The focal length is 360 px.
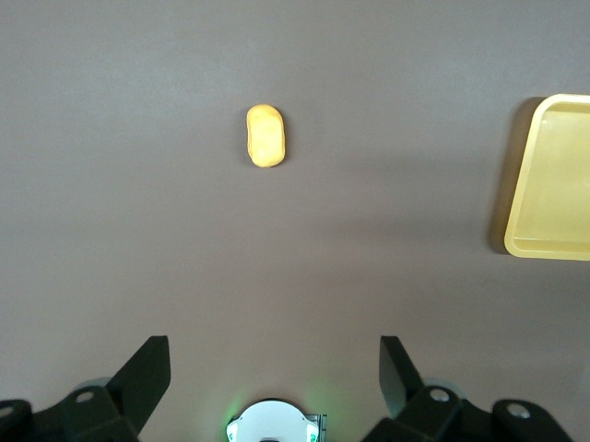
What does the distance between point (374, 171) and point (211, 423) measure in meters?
0.603

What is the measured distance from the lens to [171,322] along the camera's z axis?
667 millimetres

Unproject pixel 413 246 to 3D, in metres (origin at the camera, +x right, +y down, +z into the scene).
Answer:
(0.201, 0.037, 0.620)

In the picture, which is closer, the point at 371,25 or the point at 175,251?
the point at 371,25

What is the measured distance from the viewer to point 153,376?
135mm

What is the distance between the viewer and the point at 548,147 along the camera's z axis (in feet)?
1.870

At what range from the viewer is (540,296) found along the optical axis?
64.4 centimetres

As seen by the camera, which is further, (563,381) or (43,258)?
(563,381)

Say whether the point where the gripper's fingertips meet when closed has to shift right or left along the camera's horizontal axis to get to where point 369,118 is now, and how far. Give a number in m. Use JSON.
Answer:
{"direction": "right", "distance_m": 0.122}

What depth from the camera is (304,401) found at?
71.7cm

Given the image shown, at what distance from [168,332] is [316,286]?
296 millimetres

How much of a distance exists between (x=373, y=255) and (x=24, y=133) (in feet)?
1.991

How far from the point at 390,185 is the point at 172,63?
1.276 ft

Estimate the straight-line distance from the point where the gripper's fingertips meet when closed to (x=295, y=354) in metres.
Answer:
0.553

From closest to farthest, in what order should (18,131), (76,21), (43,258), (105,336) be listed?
(76,21) < (18,131) < (43,258) < (105,336)

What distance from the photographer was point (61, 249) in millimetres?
625

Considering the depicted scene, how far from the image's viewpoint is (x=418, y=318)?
25.97 inches

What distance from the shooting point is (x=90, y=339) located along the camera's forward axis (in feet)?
2.231

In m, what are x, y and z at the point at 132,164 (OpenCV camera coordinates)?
(-0.270, -0.099, 0.580)

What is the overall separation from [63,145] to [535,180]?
77.3 cm

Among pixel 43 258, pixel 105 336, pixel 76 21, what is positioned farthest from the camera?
pixel 105 336

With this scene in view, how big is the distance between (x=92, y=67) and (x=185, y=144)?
0.174 metres

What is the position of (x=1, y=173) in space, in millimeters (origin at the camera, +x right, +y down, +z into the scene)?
(-490, -85, 586)

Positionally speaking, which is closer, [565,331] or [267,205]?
[267,205]

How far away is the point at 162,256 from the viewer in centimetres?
62.8

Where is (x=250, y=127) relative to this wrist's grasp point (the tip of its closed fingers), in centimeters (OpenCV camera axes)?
(-5.7, -20.1, 34.4)

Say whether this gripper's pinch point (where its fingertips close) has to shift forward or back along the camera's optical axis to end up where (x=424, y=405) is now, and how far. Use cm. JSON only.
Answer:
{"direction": "back", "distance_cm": 6.4}
